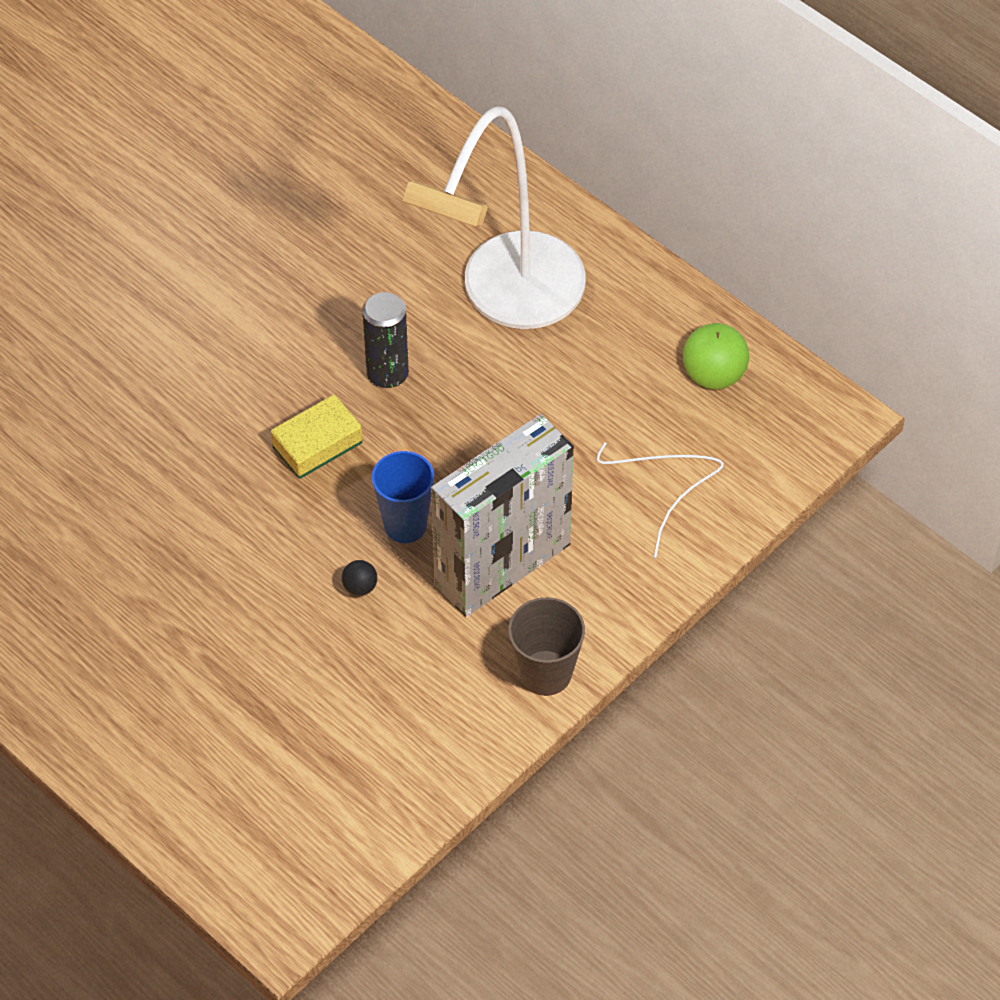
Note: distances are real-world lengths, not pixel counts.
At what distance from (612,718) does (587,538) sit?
72.0 centimetres

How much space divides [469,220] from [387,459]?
0.34m

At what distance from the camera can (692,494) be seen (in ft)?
11.34

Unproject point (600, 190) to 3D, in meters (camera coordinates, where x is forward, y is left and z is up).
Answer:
(4.349, -0.154, 0.473)

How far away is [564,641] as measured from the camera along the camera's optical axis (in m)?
3.30

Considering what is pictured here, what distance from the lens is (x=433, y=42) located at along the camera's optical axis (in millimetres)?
4433

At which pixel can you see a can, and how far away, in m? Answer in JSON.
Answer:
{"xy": [385, 339], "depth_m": 3.460}

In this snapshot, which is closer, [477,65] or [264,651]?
[264,651]

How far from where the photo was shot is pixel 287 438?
3460 mm

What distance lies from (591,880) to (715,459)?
29.50 inches

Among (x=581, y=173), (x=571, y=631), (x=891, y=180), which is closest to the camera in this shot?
(x=571, y=631)

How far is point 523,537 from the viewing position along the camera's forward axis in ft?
10.88

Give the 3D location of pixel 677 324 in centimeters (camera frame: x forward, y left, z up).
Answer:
(360.4, -22.5, 22.2)

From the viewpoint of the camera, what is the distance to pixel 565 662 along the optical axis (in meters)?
3.22

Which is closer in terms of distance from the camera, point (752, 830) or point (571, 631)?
point (571, 631)

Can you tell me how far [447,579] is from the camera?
3335 mm

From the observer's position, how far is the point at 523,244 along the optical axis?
3567 millimetres
